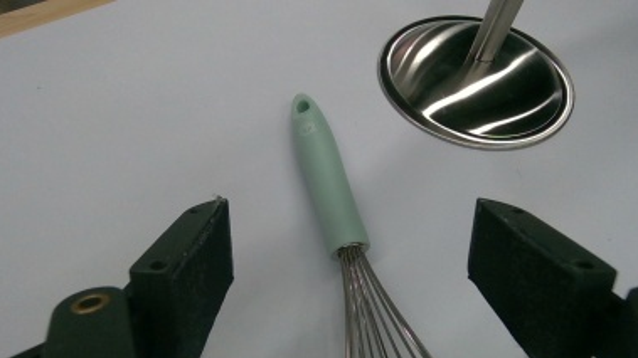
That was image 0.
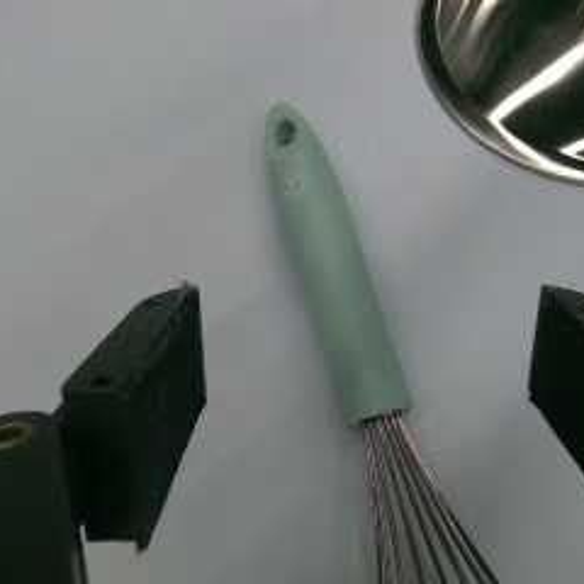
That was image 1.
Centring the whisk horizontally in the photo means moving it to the left.
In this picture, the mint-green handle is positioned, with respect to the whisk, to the left.
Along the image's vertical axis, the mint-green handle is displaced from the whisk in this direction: up.
